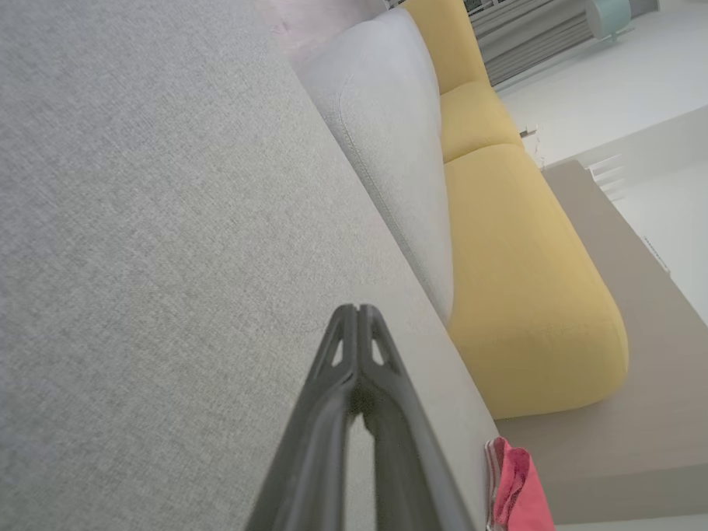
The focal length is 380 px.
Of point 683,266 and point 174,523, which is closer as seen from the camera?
point 174,523

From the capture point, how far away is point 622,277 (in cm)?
113.2

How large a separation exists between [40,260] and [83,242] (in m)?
0.02

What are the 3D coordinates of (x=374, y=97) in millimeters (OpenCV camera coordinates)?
(38, -321, 712)

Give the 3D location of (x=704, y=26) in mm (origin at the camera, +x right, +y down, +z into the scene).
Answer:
(2224, -1518, 2224)

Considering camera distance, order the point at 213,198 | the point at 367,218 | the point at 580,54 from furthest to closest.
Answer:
the point at 580,54
the point at 367,218
the point at 213,198

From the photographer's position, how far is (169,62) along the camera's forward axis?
21.5cm

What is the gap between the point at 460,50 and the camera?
7.592ft

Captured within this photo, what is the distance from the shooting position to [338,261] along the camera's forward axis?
12.29 inches

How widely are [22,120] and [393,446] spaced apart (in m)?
0.17

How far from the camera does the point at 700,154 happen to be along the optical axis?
1685mm

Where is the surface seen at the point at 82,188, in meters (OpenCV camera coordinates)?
(-0.111, -0.031, 0.150)

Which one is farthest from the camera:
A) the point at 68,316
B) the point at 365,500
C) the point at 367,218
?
the point at 367,218

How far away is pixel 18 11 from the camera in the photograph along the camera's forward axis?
0.479 feet

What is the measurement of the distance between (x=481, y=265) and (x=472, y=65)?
74.34 inches

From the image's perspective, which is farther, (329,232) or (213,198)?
(329,232)

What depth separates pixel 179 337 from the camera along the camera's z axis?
170 millimetres

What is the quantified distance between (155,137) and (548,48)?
3716 mm

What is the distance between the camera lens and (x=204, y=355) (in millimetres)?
178

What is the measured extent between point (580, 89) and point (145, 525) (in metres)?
2.90

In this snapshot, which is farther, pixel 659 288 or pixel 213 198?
pixel 659 288

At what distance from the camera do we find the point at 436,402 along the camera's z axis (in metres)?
0.41
